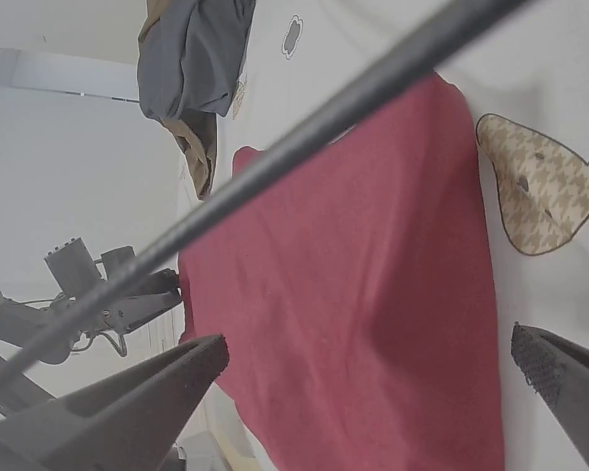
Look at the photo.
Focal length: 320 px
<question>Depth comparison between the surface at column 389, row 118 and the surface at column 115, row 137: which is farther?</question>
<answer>surface at column 115, row 137</answer>
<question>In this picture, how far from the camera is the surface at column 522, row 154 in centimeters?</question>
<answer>9.8</answer>
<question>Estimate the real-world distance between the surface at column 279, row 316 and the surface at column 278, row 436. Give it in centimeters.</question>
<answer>7.2</answer>
